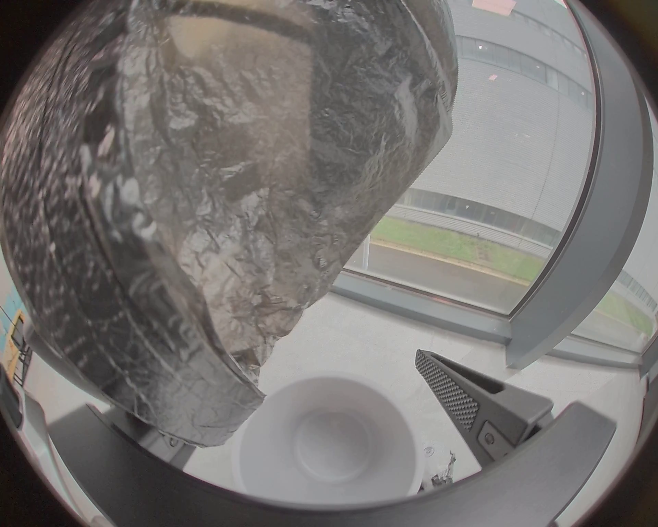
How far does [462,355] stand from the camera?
39.4 centimetres

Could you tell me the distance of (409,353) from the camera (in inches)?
16.97

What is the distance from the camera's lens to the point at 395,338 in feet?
1.540

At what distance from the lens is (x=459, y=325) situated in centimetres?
43.1

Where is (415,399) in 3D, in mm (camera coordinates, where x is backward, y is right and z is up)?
(-338, 211, -326)

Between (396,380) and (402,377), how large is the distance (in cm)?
1.6

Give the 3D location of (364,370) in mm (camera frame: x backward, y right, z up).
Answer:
(-416, 93, -274)

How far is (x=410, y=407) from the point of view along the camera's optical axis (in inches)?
12.88

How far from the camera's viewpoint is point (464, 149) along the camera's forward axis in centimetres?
27.6

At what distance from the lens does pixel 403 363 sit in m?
0.414

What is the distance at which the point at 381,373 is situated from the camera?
1.324ft

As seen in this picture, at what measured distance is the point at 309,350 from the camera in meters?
0.473

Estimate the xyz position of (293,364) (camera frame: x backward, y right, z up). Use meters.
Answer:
(-0.444, -0.095, -0.276)
